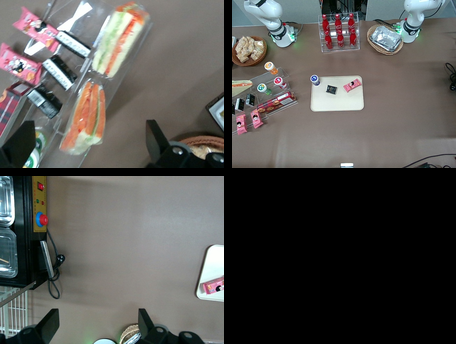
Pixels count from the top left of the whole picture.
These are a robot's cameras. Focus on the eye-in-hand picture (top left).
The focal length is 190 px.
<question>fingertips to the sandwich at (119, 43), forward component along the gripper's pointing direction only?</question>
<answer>15.5 cm</answer>
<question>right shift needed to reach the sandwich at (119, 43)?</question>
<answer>yes</answer>
